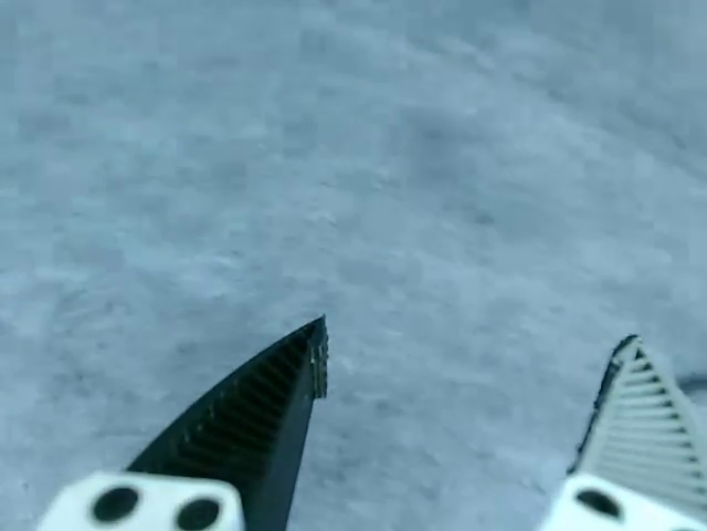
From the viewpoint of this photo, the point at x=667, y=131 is 0.13m away.
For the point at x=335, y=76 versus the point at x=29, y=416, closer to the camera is the point at x=335, y=76.
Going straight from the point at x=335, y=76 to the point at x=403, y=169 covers 0.03m.
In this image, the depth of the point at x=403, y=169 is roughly 0.13m.
